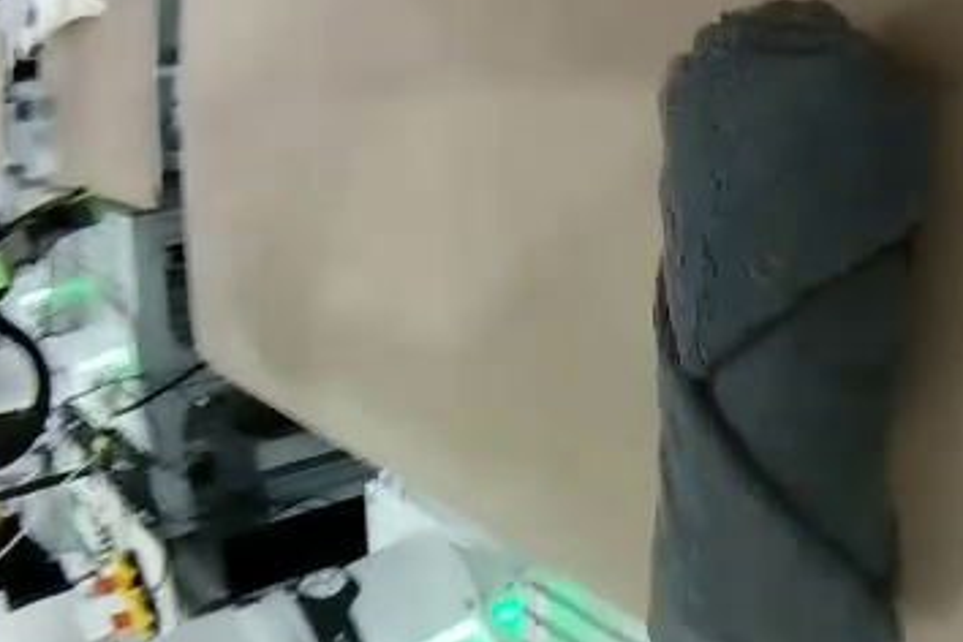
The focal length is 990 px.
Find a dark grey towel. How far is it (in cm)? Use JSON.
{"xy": [795, 123], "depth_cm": 23.4}
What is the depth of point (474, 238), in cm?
45.8
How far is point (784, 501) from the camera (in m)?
0.27
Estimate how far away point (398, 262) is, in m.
0.52
